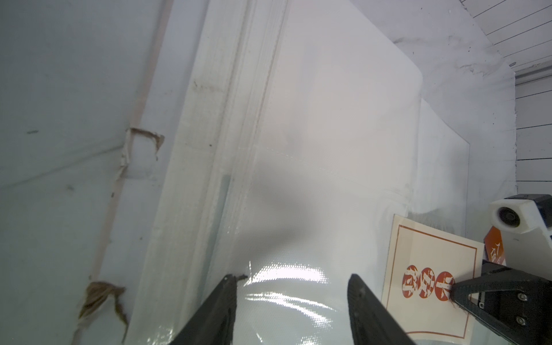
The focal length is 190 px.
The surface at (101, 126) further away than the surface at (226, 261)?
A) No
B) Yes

A)

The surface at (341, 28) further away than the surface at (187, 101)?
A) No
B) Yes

B)

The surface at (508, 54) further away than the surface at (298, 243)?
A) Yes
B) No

A)

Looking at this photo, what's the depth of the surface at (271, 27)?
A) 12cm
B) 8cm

A)

